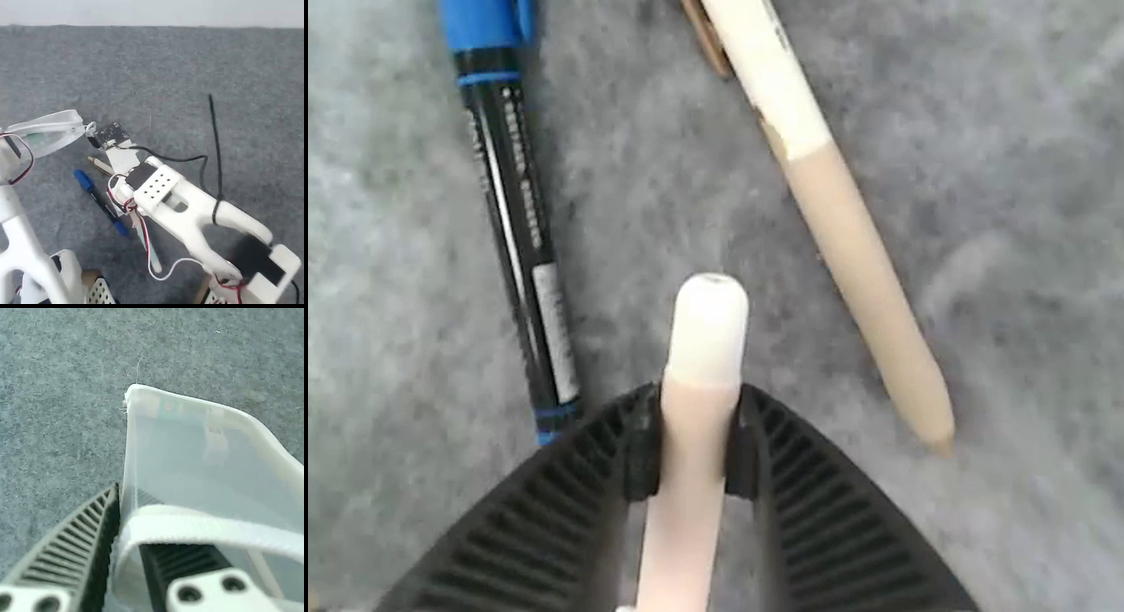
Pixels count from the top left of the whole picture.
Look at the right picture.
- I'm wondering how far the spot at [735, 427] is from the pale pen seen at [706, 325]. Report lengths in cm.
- roughly 1.9 centimetres
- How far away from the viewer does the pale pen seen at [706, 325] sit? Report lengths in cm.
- roughly 11.7 centimetres
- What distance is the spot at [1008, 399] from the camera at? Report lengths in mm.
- roughly 148 millimetres
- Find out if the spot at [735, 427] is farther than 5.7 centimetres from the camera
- yep
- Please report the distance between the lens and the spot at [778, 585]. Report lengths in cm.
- roughly 8.9 centimetres
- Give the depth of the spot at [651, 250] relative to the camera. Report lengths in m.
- roughly 0.150 metres
